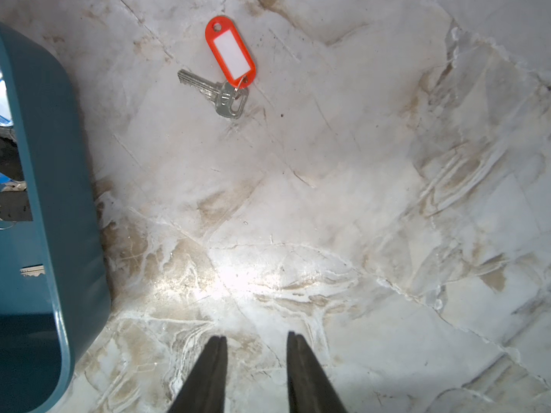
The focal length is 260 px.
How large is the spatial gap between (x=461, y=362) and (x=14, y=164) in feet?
1.278

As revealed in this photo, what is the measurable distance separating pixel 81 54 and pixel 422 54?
0.247m

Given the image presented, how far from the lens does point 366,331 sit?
0.738ft

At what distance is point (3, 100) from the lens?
169mm

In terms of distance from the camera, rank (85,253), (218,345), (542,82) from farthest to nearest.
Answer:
(542,82) > (85,253) > (218,345)

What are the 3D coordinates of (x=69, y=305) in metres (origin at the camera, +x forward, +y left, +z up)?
(0.150, 0.126, -0.056)

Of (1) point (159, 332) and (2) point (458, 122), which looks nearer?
(2) point (458, 122)

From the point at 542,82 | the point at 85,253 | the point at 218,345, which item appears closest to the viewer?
the point at 218,345

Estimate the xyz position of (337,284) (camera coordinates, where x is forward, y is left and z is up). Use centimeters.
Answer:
(21.7, -5.0, -5.9)

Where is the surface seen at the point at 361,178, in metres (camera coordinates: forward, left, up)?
(0.202, -0.065, 0.020)

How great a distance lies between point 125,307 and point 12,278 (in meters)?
0.098

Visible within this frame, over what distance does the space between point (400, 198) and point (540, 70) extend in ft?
0.405

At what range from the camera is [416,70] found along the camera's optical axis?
0.190 metres

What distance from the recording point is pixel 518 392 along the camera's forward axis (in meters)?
0.238

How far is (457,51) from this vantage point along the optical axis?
18.9 centimetres

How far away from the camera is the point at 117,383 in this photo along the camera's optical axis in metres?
0.228

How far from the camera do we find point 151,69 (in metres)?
0.184

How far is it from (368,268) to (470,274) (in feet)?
0.263

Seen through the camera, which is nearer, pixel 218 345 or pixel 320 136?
pixel 218 345

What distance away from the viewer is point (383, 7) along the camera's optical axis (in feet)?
0.598

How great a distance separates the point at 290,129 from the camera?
0.194 metres

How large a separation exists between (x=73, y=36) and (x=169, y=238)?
0.156 metres
